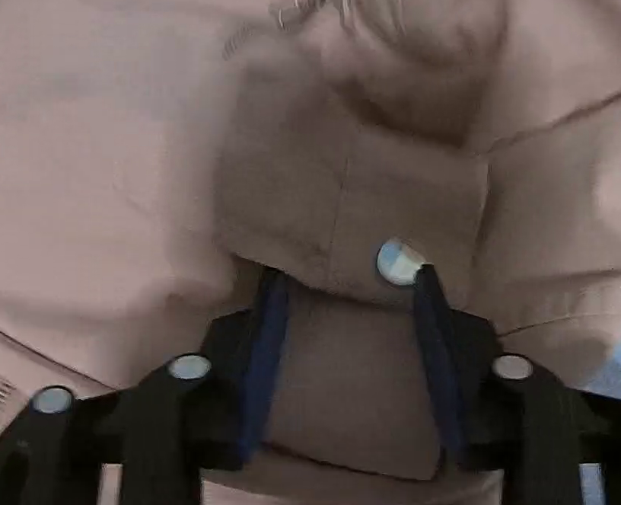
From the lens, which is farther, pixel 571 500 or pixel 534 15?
pixel 534 15

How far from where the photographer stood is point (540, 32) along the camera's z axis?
0.407 feet

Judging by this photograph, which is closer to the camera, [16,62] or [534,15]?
[534,15]

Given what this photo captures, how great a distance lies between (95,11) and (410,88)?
0.518 feet

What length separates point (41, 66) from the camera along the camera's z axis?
0.176 metres

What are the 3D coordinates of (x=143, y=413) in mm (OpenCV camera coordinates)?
(-28, 28, 73)

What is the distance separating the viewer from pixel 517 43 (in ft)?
0.426

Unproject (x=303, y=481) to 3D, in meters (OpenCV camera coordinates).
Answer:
(-0.003, 0.060, 0.113)

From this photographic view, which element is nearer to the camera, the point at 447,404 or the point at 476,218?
the point at 447,404

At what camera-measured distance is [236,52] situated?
0.582 feet

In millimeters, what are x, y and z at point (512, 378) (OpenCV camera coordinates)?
(35, 24, 77)

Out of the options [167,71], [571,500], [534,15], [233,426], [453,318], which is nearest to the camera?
[571,500]

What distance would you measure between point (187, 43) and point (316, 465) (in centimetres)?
16.5

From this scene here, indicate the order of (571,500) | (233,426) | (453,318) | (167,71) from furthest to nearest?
(167,71) → (453,318) → (233,426) → (571,500)

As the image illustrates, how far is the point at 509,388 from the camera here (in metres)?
0.075

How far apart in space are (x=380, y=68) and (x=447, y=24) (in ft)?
0.127

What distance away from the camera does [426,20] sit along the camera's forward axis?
0.158 m

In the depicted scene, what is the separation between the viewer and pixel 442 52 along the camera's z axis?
0.161 m

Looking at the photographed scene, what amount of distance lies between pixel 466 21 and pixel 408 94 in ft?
0.128

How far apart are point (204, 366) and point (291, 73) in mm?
128

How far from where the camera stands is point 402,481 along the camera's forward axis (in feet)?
0.365

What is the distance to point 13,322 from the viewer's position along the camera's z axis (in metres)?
0.133

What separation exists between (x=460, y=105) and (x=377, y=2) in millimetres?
59
